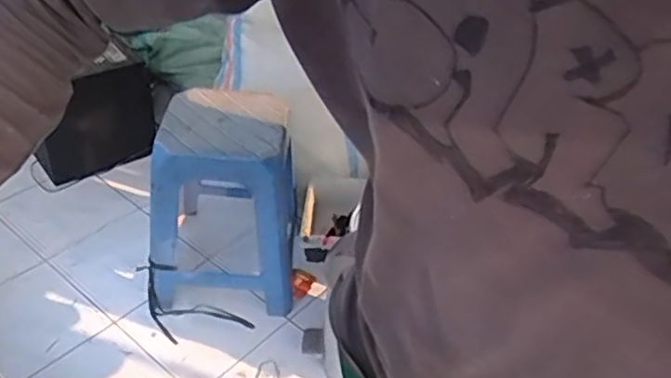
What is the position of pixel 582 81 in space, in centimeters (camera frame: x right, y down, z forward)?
(8.9, -3.9, 23.6)

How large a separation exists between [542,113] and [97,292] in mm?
1585

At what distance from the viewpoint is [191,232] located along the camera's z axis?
1.903m

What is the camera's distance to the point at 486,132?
271 mm

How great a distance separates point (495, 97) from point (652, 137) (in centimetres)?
5.8

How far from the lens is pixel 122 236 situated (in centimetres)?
182.9

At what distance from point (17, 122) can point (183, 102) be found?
1.179m

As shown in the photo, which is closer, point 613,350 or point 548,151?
point 548,151

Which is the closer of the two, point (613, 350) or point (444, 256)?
point (613, 350)

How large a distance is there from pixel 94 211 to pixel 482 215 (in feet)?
5.615

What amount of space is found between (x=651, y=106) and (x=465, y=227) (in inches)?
4.41

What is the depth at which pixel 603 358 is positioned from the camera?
29.9 cm

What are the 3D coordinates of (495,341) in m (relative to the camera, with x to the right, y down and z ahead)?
(0.084, 0.080, 0.346)

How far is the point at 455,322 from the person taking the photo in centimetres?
36.5

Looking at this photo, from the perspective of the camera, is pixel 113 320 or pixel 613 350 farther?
pixel 113 320

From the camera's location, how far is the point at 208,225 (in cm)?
189.2

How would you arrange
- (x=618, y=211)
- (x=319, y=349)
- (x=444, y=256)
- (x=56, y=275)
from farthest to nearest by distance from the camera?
(x=56, y=275), (x=319, y=349), (x=444, y=256), (x=618, y=211)

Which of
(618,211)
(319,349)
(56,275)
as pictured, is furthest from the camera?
(56,275)

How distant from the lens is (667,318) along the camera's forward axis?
0.862 ft

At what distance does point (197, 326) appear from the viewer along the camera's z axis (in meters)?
1.605

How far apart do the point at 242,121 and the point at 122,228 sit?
0.557 m

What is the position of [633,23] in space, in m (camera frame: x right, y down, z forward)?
(0.098, -0.054, 0.216)

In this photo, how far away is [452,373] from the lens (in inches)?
15.17
